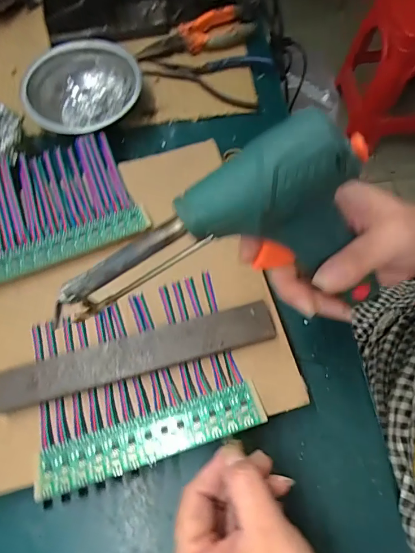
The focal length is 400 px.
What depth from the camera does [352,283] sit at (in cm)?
22.8

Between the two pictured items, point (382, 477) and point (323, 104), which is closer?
point (382, 477)

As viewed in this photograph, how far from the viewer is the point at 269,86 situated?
469mm

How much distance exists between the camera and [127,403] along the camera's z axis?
0.29 m

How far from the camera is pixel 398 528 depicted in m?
0.29

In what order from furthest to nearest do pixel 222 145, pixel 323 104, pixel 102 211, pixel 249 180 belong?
pixel 323 104 > pixel 222 145 > pixel 102 211 > pixel 249 180

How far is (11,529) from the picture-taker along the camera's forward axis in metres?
0.30

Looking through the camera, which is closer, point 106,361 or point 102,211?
point 106,361

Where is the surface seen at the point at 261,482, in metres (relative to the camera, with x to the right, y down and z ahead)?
(0.029, 0.113, 0.217)

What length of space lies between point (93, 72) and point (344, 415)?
1.476 feet

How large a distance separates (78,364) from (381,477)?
0.25 metres

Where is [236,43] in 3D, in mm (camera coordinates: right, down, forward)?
(36, -285, 493)

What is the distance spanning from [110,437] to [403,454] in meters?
0.21

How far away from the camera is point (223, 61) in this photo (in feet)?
1.57

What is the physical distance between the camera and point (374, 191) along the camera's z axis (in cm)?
25.0

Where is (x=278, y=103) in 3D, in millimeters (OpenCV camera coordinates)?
(81, -198, 461)

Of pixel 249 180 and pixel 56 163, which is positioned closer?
pixel 249 180

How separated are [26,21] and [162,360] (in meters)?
0.50

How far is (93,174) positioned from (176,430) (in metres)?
0.24

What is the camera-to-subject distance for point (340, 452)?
31.1cm

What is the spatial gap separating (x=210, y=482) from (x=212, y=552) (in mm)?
37

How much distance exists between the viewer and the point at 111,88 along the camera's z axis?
462 mm

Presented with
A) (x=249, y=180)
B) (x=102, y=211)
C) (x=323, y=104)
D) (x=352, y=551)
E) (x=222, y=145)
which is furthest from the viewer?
(x=323, y=104)
